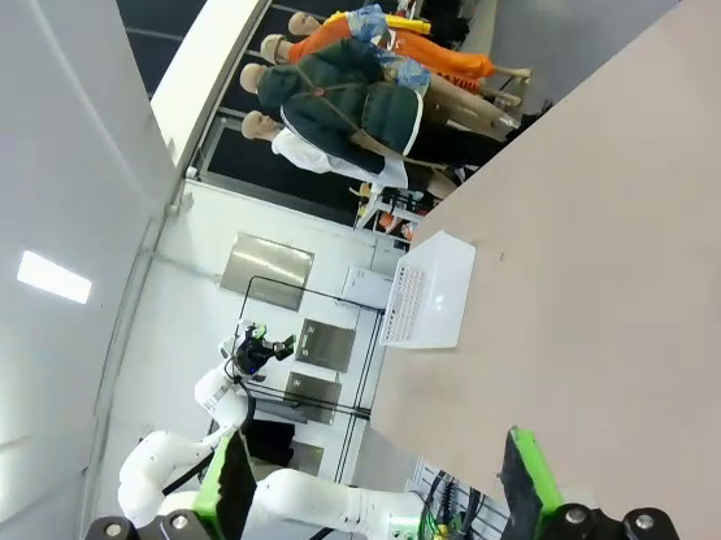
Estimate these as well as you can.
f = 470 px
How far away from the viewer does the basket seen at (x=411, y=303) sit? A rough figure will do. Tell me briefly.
In camera coordinates, the basket seen at (x=411, y=303) has a depth of 99 cm.
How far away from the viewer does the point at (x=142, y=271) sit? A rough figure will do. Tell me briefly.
In camera coordinates, the point at (x=142, y=271) has a depth of 384 cm.
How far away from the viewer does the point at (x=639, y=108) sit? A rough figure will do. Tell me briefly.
In camera coordinates, the point at (x=639, y=108) has a depth of 46 cm.
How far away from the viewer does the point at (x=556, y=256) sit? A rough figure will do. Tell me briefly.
In camera coordinates, the point at (x=556, y=256) has a depth of 58 cm.
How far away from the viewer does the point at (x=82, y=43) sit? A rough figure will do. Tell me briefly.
In camera coordinates, the point at (x=82, y=43) has a depth of 183 cm.
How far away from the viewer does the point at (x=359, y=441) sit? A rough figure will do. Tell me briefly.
In camera coordinates, the point at (x=359, y=441) has a depth of 412 cm.
